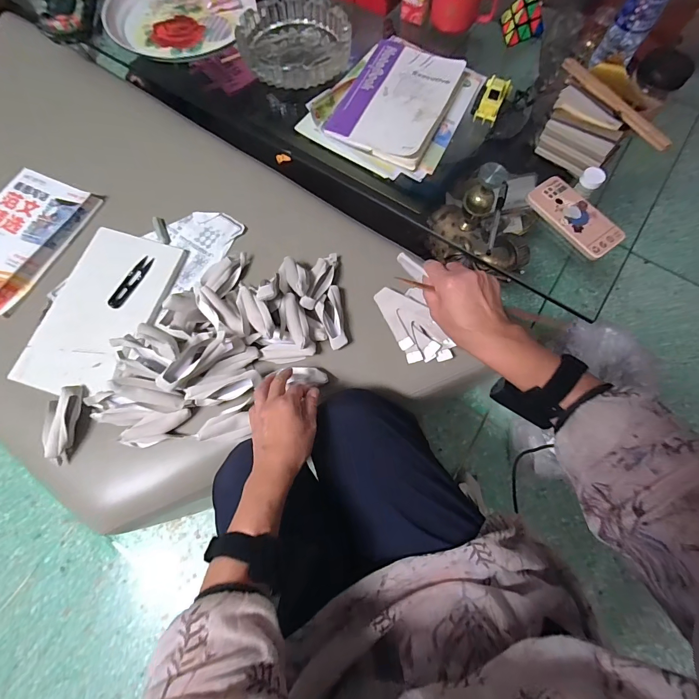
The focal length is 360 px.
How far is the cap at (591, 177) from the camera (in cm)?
60.6
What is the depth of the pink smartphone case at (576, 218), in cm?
60.3
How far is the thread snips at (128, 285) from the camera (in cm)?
60.0
